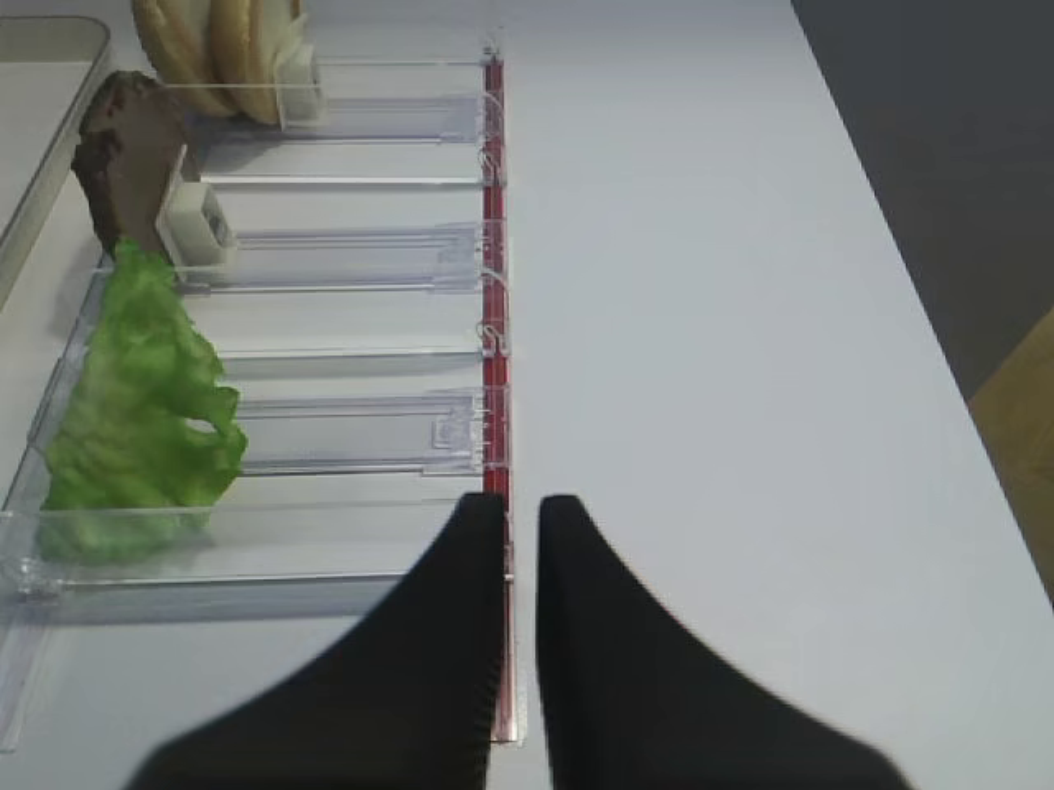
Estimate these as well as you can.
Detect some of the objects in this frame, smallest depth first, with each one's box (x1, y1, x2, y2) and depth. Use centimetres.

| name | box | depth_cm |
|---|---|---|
| green lettuce leaf | [38, 240, 247, 565] | 27.1 |
| clear plastic tray | [0, 0, 511, 749] | 37.3 |

